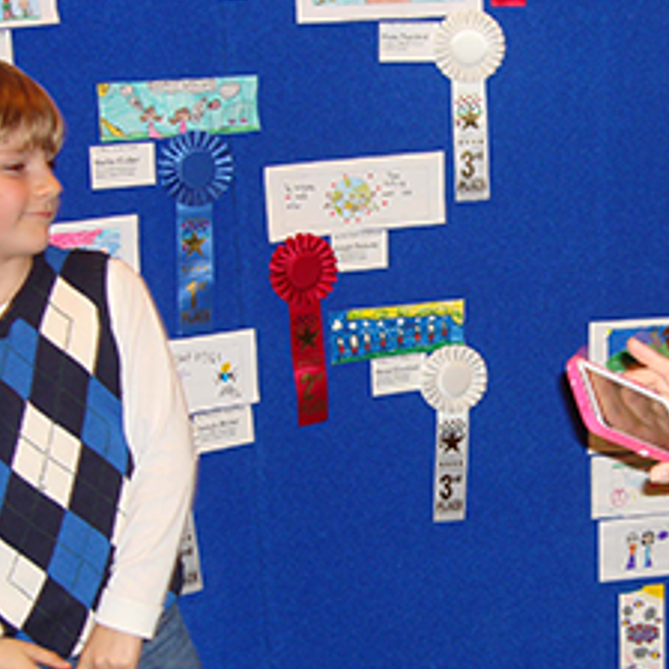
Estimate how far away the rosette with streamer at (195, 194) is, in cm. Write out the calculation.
Edge pixels: (192, 131), (208, 330)
Actual span ≈ 36.1 cm
Span in the image = √((208 − 192)² + (330 − 131)²) = 200 px
Focal length ≈ 1220 px
Depth = focal length × actual span / span in the image = 1220 × 36.1 / 200 = 220.2 cm
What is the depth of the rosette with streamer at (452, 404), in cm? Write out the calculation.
Edge pixels: (453, 344), (453, 522)
Actual span ≈ 37.2 cm
Span in the image = 522 − 344 = 178 px
Depth = focal length × actual span / span in the image = 1220 × 37.2 / 178 = 255.0 cm
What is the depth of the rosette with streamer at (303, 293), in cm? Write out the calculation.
Edge pixels: (303, 233), (303, 425)
Actual span ≈ 37.1 cm
Span in the image = 425 − 233 = 192 px
Depth = focal length × actual span / span in the image = 1220 × 37.1 / 192 = 235.7 cm
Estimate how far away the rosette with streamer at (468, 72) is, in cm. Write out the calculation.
Edge pixels: (468, 9), (468, 202)
Actual span ≈ 37.5 cm
Span in the image = 202 − 9 = 193 px
Depth = focal length × actual span / span in the image = 1220 × 37.5 / 193 = 237.0 cm
